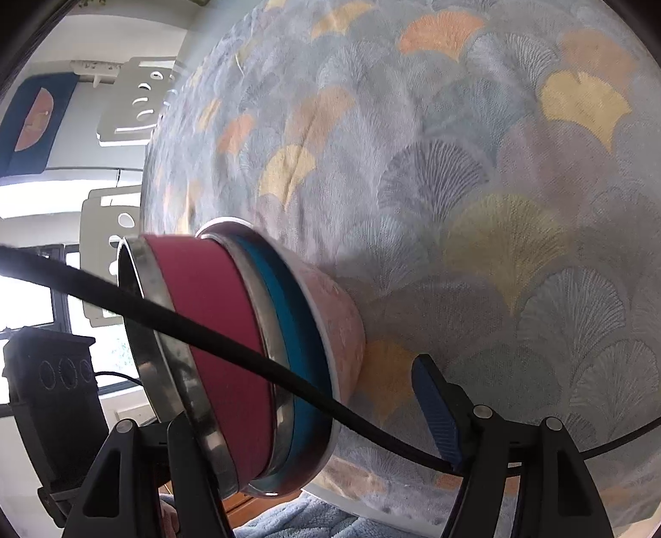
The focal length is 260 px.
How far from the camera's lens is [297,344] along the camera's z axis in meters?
0.079

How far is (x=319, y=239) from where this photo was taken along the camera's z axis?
0.153m

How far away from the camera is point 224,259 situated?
8.2 cm

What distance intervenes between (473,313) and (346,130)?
0.118 meters

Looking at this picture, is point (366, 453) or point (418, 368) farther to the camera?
point (366, 453)

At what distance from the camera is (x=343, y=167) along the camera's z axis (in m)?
0.140

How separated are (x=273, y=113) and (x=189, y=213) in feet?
0.522

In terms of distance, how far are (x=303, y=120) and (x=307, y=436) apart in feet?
0.586

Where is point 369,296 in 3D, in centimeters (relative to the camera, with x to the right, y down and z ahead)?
(2.0, 1.4, 13.3)

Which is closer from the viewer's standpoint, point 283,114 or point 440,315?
point 440,315

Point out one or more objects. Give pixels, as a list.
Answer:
- black cable (246, 352)

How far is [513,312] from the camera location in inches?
3.47

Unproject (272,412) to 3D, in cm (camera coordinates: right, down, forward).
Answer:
(-1.8, 4.4, 7.2)

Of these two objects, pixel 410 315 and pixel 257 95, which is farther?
pixel 257 95

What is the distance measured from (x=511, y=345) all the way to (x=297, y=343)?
0.286ft

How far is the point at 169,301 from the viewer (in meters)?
0.062

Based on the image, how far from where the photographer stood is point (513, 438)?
0.057 m

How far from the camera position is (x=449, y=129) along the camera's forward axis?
0.101m
